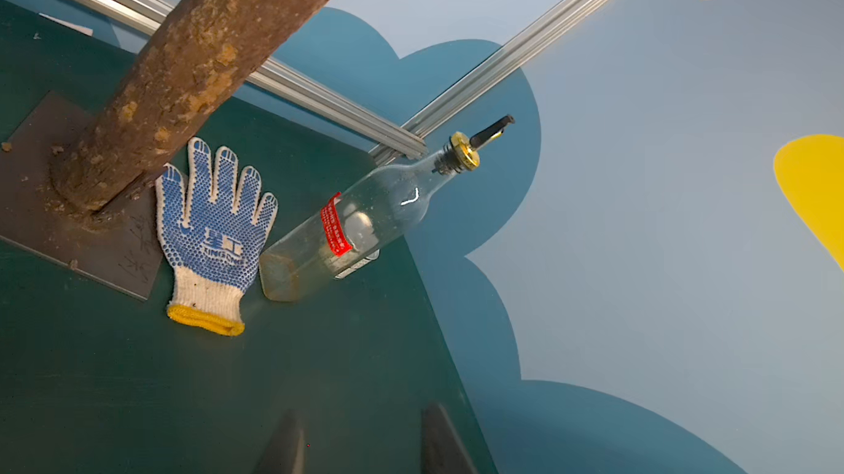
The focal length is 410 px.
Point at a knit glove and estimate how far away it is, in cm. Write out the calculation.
Location: (211, 223)
Edges: (156, 221), (261, 250)
Size in pixels = √((261 - 156)² + (250 - 221)²) = 109 px
Real size ≈ 11.2 cm
Distance from the camera = focal length × real size / size in pixels = 410 × 11.2 / 109 = 42.1 cm
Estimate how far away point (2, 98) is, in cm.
33.2
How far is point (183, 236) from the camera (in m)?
0.391
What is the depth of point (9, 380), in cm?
25.5
